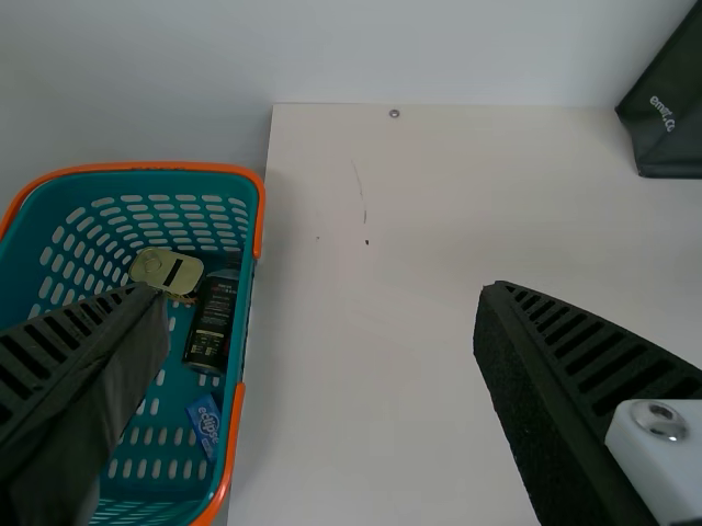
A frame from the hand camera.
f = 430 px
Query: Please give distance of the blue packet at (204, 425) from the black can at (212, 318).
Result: 130 millimetres
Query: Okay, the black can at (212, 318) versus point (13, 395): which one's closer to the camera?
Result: point (13, 395)
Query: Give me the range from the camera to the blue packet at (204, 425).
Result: 518 millimetres
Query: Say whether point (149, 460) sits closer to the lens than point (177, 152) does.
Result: yes
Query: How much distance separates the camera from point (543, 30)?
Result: 505 millimetres
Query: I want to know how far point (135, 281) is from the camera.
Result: 580 millimetres
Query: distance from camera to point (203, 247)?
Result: 624 millimetres
